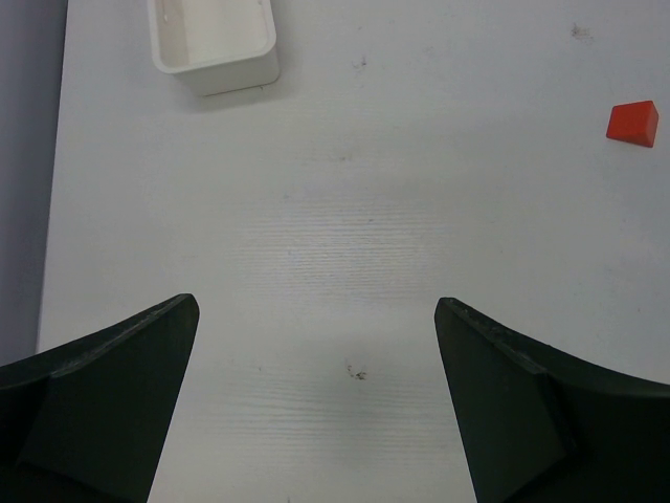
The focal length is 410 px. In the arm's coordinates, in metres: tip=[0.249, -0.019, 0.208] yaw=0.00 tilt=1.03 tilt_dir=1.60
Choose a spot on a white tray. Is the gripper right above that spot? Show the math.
White tray: pixel (215, 44)
Spot straight below the gripper: (336, 313)
Offset right in the image ≈ -0.113 m
Offset up in the image ≈ 0.245 m
Image right, in the arm's axes = (cos(yaw), sin(yaw)) = (cos(0.00), sin(0.00)) = (1.000, 0.000)
Image up, in the arm's axes = (-sin(yaw), cos(yaw)) = (0.000, 1.000)
Move = offset right · image right + offset up · image up = -0.113 · (1.000, 0.000) + 0.245 · (0.000, 1.000) = (-0.113, 0.245) m
Target = tip + move = (0.249, -0.019) + (-0.113, 0.245) = (0.136, 0.226) m
Length of the move = √((-0.113)² + 0.245²) = 0.270 m
Lined up (within 0.02 m)? 0.270 ≥ 0.02, so no
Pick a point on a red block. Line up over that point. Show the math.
Red block: pixel (633, 121)
Spot straight below the gripper: (336, 313)
Offset right in the image ≈ 0.246 m
Offset up in the image ≈ 0.157 m
Image right, in the arm's axes = (cos(yaw), sin(yaw)) = (cos(0.00), sin(0.00)) = (1.000, 0.000)
Image up, in the arm's axes = (-sin(yaw), cos(yaw)) = (0.000, 1.000)
Move = offset right · image right + offset up · image up = 0.246 · (1.000, 0.000) + 0.157 · (0.000, 1.000) = (0.246, 0.157) m
Target = tip + move = (0.249, -0.019) + (0.246, 0.157) = (0.495, 0.138) m
Length of the move = √(0.246² + 0.157²) = 0.292 m
Lined up before the move (within 0.02 m)? 0.292 ≥ 0.02, so no
